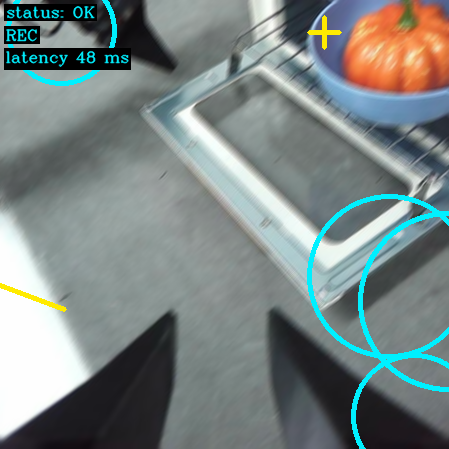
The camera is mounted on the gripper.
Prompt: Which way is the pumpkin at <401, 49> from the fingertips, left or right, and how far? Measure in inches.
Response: 4.9 in to the right.

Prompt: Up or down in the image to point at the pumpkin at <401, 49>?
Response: Up.

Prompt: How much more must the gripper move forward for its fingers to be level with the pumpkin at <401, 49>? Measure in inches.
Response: Roughly 8.3 in.

